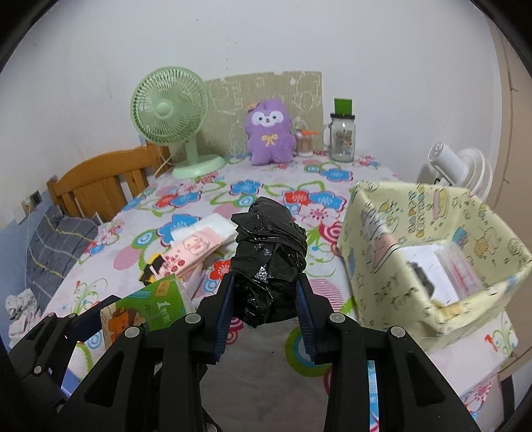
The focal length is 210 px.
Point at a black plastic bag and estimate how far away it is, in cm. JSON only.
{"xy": [268, 260], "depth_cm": 11.3}
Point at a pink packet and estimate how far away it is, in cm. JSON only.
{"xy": [189, 252], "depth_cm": 22.4}
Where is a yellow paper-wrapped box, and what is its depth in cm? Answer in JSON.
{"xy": [388, 216], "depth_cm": 19.9}
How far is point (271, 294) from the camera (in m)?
0.104
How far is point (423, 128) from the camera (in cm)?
54.5
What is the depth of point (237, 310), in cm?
11.2
